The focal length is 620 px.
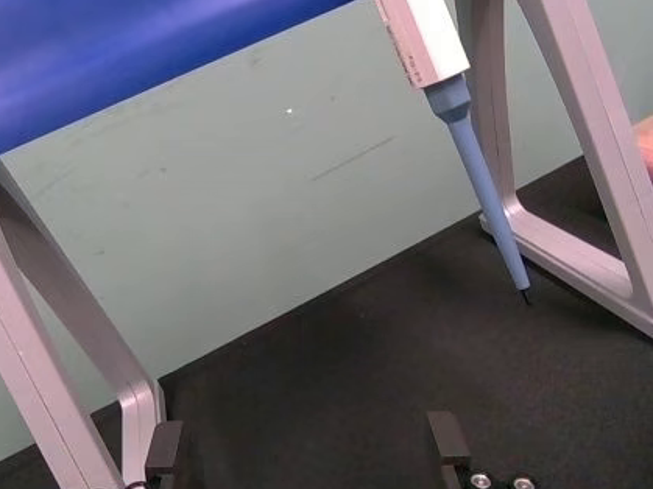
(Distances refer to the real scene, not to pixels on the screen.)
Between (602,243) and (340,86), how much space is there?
375 millimetres

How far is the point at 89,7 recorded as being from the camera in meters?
0.251

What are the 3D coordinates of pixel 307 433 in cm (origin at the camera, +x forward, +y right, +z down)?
(33.5, -1.0, 10.0)

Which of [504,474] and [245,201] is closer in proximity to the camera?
[504,474]

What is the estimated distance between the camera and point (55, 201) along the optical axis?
2.059 ft

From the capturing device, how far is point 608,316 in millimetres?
320

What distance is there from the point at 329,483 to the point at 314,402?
2.33 inches

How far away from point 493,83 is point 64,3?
221 millimetres

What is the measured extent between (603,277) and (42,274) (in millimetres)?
292

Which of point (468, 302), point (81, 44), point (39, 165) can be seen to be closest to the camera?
point (81, 44)

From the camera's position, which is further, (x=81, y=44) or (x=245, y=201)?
(x=245, y=201)

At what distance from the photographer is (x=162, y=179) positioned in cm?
64.9

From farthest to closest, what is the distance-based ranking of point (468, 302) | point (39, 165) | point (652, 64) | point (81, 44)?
point (652, 64) > point (39, 165) > point (468, 302) > point (81, 44)

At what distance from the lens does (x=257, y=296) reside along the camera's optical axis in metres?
0.727

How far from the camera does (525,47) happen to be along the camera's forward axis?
74.0 centimetres

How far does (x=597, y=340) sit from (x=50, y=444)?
259mm

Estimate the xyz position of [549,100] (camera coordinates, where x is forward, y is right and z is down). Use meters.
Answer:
(0.774, 0.275, -0.179)

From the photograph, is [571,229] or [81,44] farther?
[571,229]

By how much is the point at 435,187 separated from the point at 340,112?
151 millimetres

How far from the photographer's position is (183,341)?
2.361ft

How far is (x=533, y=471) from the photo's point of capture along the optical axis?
26.3 cm

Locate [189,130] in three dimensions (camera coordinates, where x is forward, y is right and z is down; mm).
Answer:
(637, -144, -120)

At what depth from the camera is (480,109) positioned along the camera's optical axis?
0.351m
